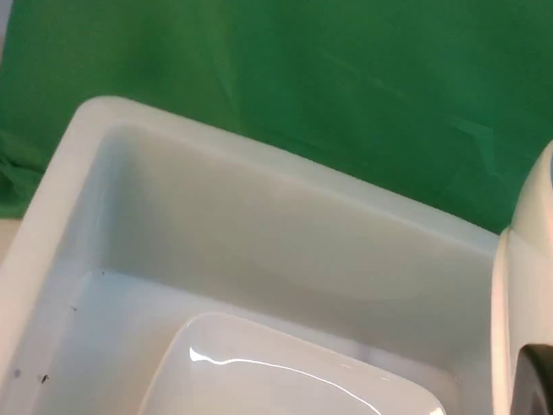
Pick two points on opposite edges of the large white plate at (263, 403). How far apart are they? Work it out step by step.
Physical size: about 22.7 cm
Edges: (148, 392), (430, 392)
Apparent size = 430 - 148 = 282 px
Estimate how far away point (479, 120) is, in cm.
41.3
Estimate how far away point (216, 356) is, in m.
0.462
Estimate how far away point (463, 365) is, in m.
0.555
